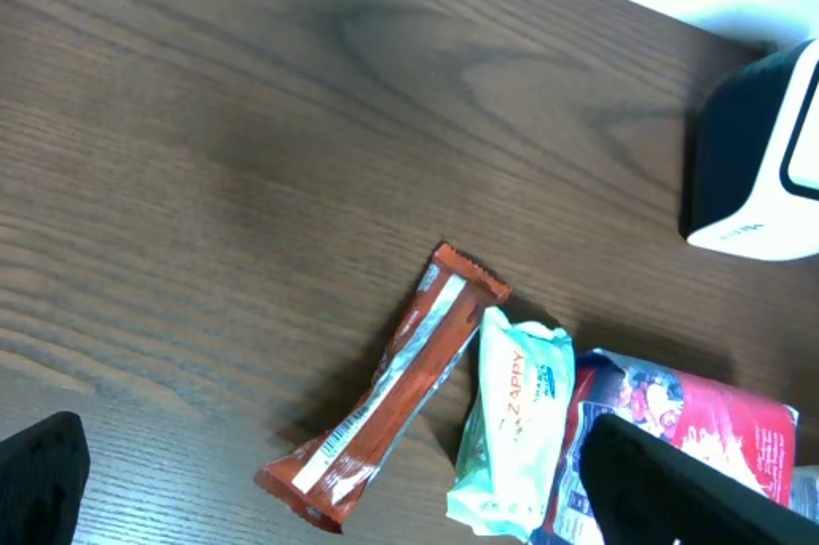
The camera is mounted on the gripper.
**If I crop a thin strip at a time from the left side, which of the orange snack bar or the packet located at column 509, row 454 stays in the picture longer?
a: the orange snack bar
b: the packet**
b

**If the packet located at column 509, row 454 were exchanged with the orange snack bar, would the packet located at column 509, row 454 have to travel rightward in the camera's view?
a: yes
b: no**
b

